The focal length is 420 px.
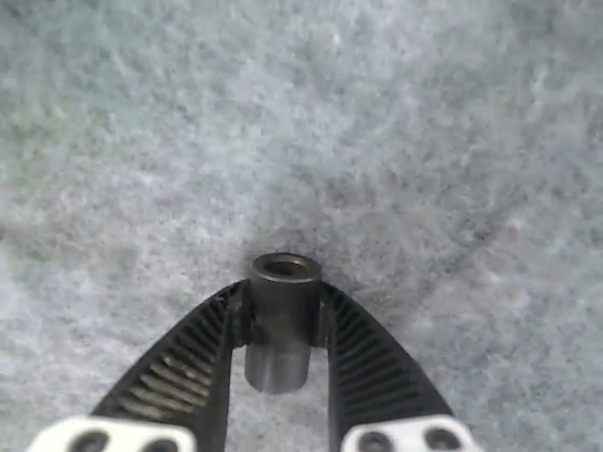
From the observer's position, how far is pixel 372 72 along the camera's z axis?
10.2 cm

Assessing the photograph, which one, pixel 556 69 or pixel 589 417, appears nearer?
pixel 556 69

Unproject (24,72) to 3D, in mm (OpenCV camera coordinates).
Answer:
(-68, -37, 102)

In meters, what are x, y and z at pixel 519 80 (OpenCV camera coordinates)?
(0.050, -0.035, 0.103)

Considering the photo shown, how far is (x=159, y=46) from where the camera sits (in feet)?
0.33

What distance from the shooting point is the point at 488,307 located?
0.405ft

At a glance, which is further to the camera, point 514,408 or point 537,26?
point 514,408

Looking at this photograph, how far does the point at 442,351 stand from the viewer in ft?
0.42

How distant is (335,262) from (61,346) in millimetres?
85

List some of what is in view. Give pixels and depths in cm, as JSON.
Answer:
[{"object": "sleeve", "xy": [280, 330], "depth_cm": 10.9}]

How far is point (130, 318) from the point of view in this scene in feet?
0.41

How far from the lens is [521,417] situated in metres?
0.14

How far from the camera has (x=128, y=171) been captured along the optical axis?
110 millimetres

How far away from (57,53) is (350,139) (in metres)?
0.07

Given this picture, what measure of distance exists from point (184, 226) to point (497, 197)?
0.08m

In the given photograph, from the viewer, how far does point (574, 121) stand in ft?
0.35
